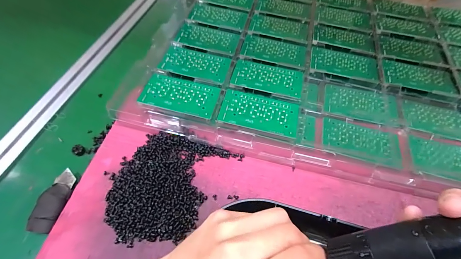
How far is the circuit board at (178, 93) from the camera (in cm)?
35.6
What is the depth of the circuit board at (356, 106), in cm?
38.2
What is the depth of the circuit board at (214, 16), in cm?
47.6
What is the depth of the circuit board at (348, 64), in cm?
41.6
